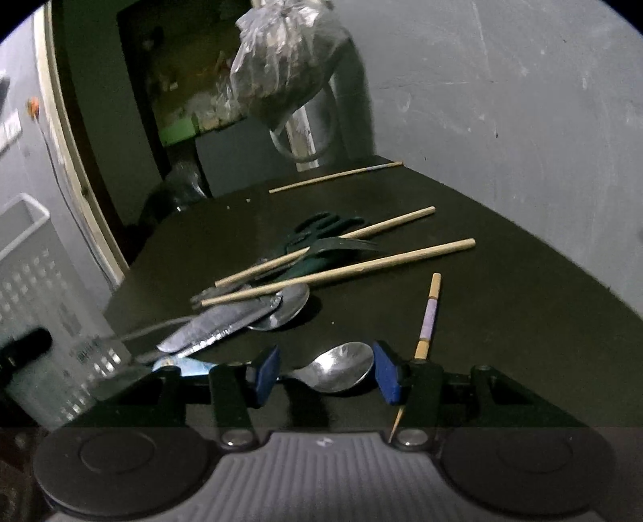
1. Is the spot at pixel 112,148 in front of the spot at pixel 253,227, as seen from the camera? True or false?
False.
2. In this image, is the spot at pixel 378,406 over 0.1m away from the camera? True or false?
True.
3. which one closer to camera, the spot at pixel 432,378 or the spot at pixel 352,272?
The spot at pixel 432,378.
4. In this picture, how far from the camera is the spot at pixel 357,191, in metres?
0.427m.
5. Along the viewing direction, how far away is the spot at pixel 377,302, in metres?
0.218m.
